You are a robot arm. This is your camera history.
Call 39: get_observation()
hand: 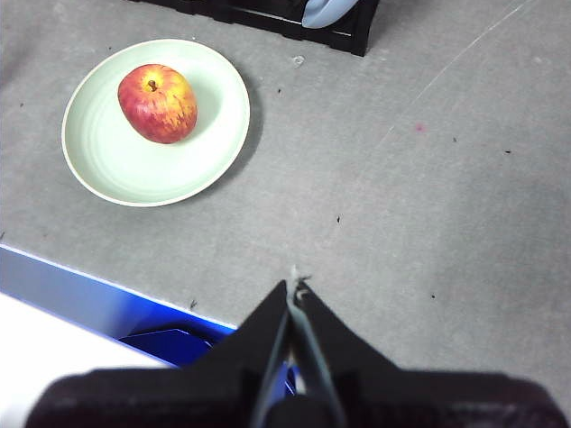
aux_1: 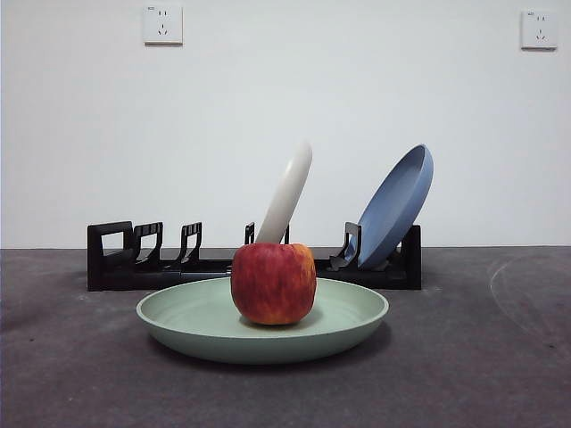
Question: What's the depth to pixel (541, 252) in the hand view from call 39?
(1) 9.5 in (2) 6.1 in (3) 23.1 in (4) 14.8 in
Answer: 4

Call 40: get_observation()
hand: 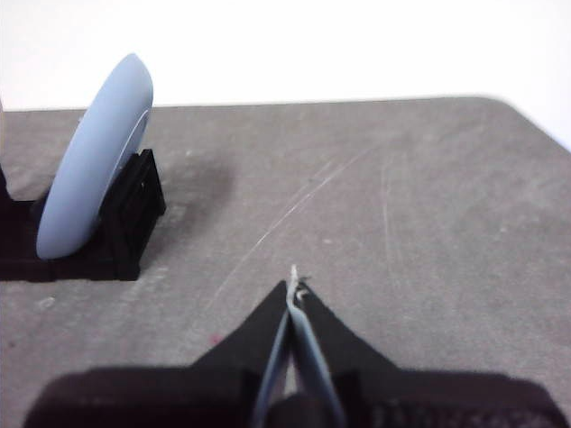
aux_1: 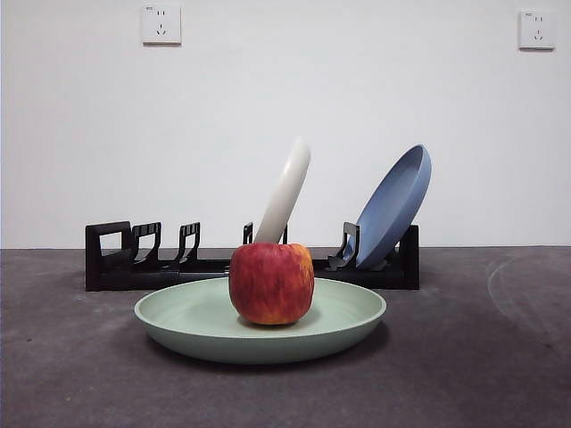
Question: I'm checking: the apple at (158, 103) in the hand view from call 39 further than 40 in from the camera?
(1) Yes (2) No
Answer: 2

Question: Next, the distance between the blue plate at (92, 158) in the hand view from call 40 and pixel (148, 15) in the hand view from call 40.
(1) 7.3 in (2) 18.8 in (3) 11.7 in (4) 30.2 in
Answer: 2

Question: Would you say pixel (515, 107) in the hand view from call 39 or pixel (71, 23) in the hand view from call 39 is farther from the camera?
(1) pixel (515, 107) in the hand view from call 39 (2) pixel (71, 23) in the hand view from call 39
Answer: 2

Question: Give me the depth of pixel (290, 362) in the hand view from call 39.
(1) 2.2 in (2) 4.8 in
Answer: 2

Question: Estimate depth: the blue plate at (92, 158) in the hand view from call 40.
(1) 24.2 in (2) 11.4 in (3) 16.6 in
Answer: 2

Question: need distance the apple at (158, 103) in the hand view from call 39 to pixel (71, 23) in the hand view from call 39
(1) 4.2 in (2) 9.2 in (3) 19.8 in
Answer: 2

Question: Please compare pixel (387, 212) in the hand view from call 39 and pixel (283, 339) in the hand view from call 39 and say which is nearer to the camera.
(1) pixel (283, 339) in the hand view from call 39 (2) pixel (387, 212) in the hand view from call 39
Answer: 1

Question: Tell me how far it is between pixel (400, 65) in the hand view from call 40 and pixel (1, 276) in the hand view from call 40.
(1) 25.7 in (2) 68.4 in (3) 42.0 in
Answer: 1

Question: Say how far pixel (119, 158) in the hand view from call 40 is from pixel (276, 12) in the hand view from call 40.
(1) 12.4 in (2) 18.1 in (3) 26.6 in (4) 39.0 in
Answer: 2

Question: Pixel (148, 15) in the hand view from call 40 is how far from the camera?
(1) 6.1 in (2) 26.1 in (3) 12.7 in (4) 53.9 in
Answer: 2

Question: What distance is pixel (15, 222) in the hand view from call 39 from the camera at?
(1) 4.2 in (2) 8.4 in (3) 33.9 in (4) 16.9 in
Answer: 4

